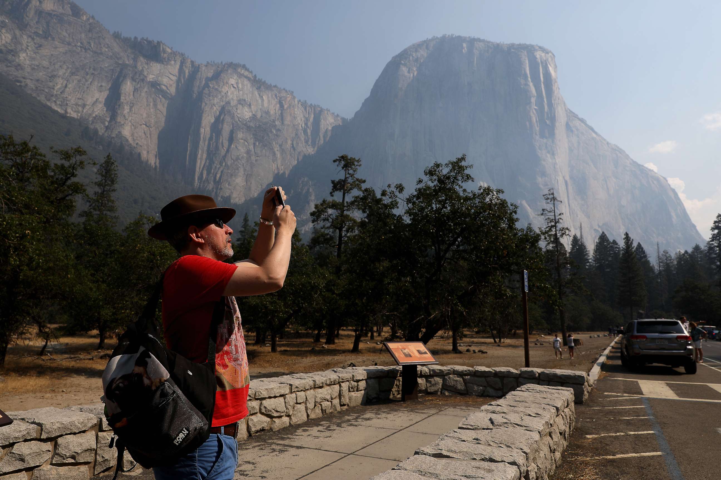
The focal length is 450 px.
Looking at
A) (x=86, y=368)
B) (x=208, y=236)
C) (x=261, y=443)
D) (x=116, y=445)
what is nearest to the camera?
(x=116, y=445)

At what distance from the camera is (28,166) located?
866 inches

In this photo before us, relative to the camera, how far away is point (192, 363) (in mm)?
1675

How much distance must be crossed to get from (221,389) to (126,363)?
40 cm

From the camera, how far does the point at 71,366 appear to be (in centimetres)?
1948

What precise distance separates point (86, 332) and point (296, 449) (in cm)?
2975

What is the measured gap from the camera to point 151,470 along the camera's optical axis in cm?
465

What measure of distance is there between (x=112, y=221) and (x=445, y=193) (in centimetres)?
3646

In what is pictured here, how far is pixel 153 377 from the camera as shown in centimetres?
151

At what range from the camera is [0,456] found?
12.1 ft

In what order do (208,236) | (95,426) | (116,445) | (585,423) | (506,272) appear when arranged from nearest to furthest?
1. (116,445)
2. (208,236)
3. (95,426)
4. (585,423)
5. (506,272)

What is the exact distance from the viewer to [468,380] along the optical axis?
31.2 ft

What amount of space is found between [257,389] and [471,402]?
173 inches

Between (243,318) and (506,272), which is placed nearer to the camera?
(506,272)

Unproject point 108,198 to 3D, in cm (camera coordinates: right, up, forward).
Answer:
(-3172, 527, 5647)

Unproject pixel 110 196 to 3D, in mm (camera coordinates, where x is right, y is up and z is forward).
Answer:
(-32281, 5646, 57844)

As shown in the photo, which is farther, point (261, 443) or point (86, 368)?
point (86, 368)

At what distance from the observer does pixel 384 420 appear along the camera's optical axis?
7074 mm

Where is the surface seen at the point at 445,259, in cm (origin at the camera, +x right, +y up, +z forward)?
(301, -70, 1589)

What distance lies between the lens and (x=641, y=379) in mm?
12156

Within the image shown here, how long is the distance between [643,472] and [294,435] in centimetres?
410

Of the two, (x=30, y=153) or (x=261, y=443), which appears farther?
(x=30, y=153)

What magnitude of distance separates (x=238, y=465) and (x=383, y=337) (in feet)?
133
